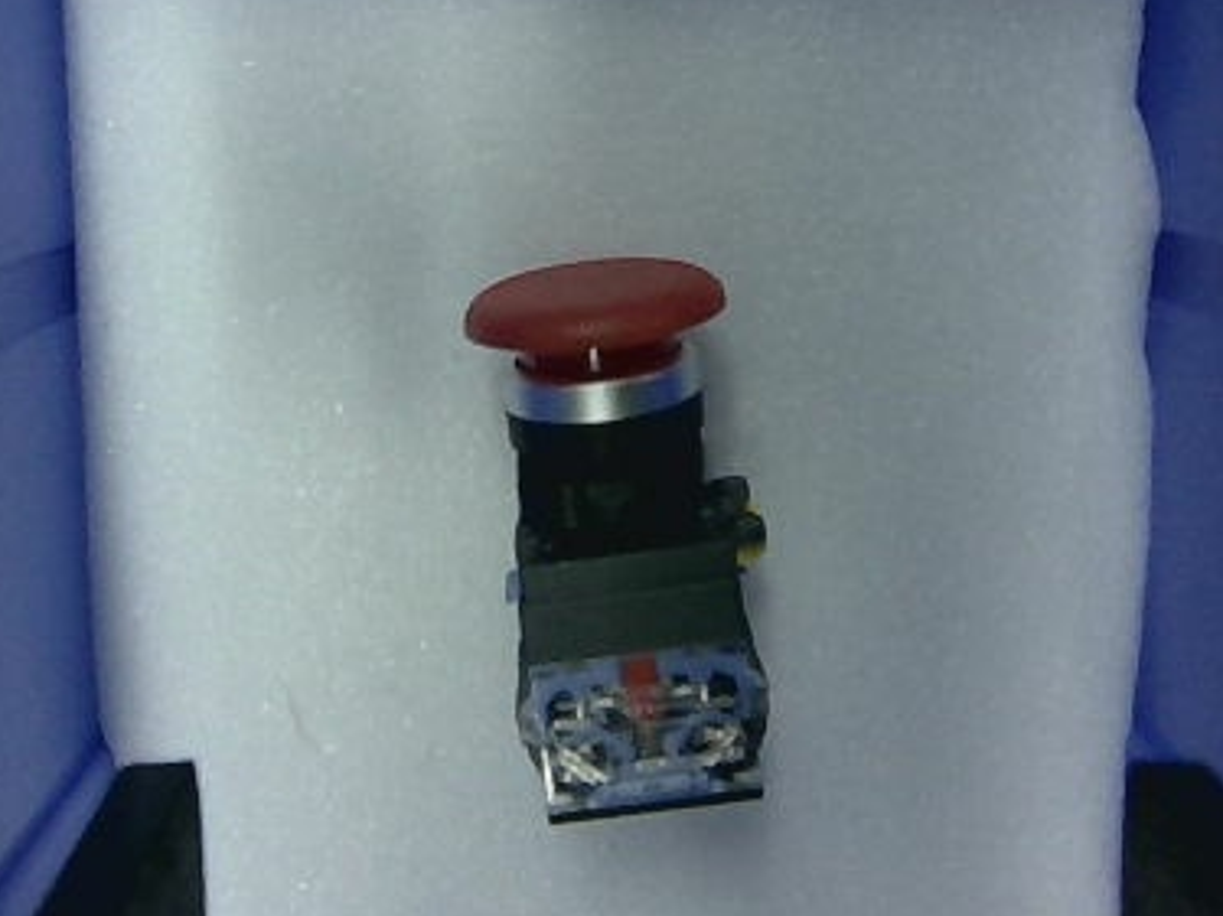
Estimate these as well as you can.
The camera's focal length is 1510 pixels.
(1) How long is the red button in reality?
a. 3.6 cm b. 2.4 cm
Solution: a.
